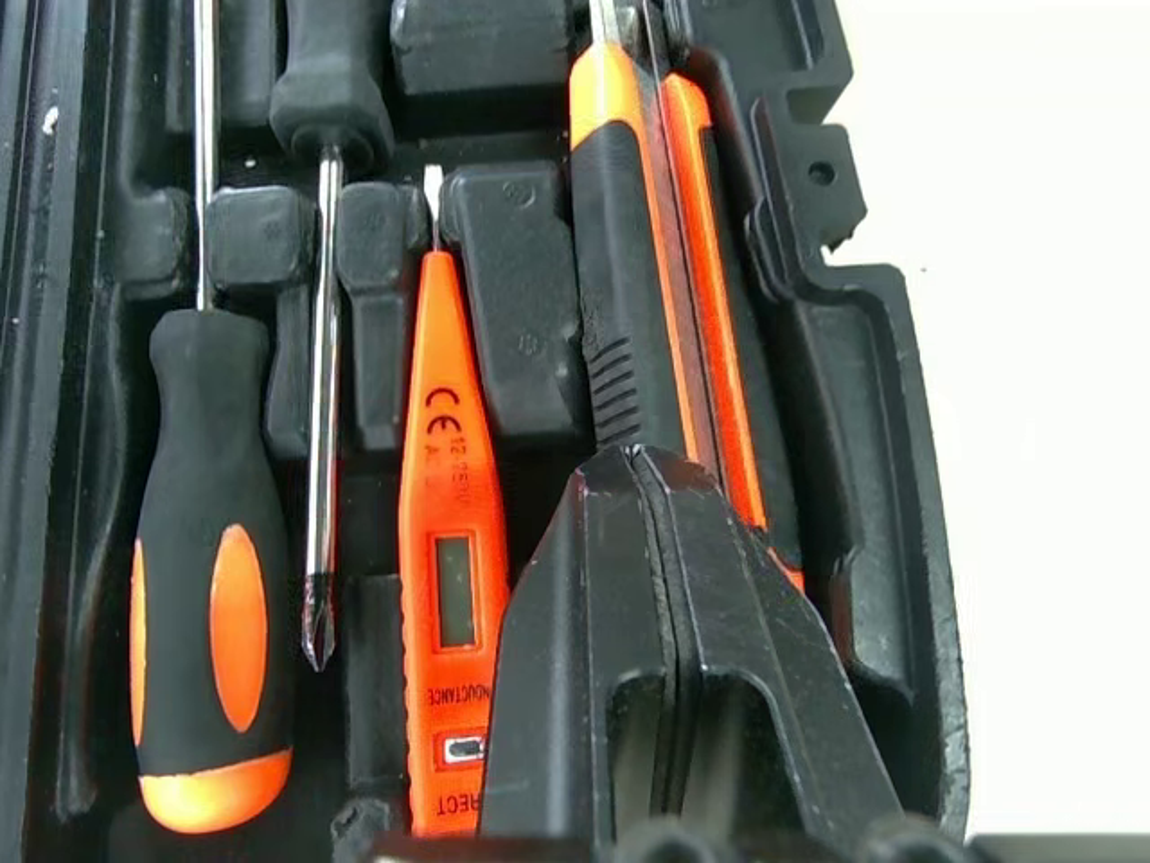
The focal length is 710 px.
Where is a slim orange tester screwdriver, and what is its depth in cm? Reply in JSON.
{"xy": [453, 534], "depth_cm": 11.3}
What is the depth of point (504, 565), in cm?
11.4
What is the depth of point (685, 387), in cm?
11.4
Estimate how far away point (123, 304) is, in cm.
12.3
